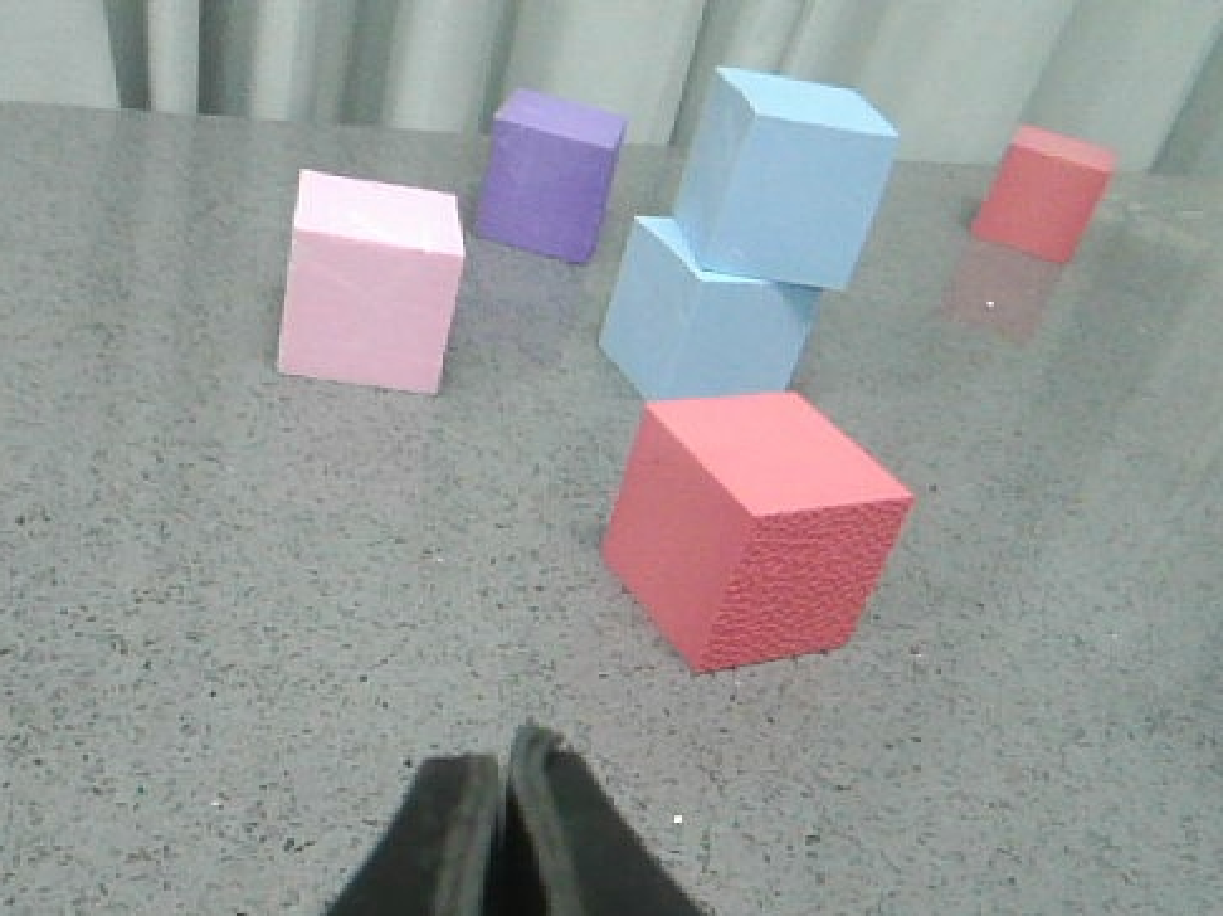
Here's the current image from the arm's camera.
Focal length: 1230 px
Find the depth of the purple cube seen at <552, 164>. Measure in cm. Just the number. 59.4
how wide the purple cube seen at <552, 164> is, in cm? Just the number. 6.0
